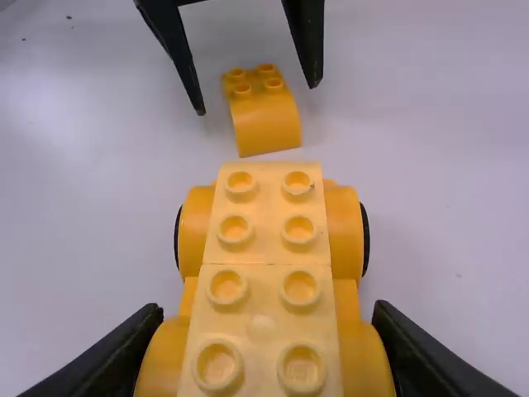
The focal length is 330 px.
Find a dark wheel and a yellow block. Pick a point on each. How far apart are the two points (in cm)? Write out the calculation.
Dark wheel: at (362, 208), depth ~ 10.3 cm
Yellow block: at (263, 107), depth ~ 15.5 cm
Gap across the image ~ 5.7 cm
Depth gap = 15.5 - 10.3 = 5.2 cm
Distance = sqrt(gap across the image**2 + depth gap**2) = sqrt(5.7**2 + 5.2**2) = 7.7 cm
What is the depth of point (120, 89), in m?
0.211
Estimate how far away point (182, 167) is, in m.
0.160
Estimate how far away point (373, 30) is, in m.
0.248
